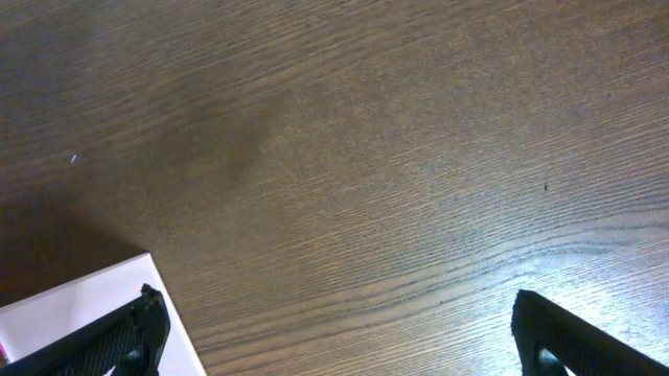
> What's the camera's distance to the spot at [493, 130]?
21.9 cm.
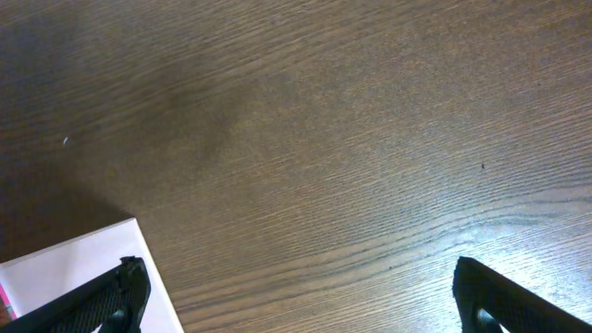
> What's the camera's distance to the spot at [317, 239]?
22.7 cm.
